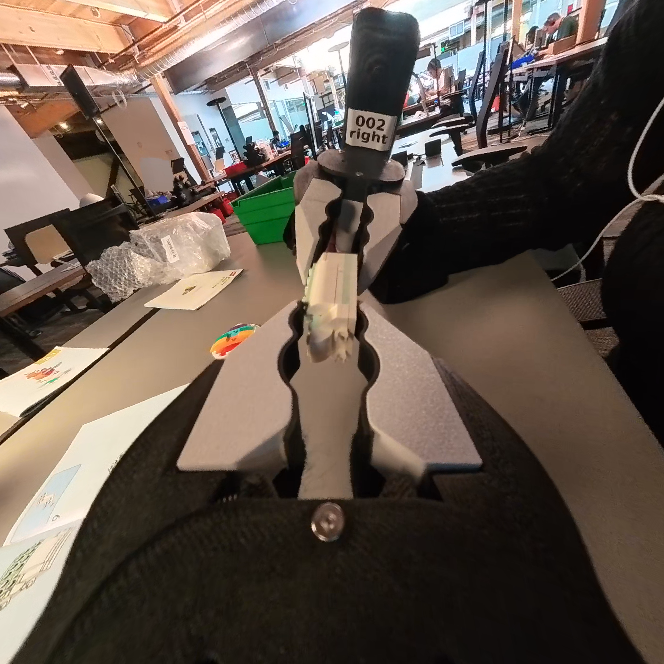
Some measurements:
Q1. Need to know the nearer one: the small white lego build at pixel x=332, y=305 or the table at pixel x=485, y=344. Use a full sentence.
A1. Weighing the small white lego build at pixel x=332, y=305 against the table at pixel x=485, y=344 for camera distance, the nearer is the small white lego build.

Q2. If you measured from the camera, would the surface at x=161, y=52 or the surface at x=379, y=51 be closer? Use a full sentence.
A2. Of the surface at x=161, y=52 and the surface at x=379, y=51, the camera is closer to the surface at x=379, y=51.

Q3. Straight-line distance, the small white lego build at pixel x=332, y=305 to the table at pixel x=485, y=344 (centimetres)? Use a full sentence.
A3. The distance separating the small white lego build at pixel x=332, y=305 and the table at pixel x=485, y=344 is roughly 16.5 cm.

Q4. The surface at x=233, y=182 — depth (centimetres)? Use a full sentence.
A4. In camera coordinates, the surface at x=233, y=182 has a depth of 439.2 cm.

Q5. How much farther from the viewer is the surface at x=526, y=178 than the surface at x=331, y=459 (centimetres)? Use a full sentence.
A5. Taking the surface at x=331, y=459 as the reference, the surface at x=526, y=178 is farther away by 10.7 cm.

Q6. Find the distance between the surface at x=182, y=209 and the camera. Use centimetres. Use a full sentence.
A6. Looking through the camera, the surface at x=182, y=209 is about 298.5 cm away.

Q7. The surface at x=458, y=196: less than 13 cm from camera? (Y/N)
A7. N

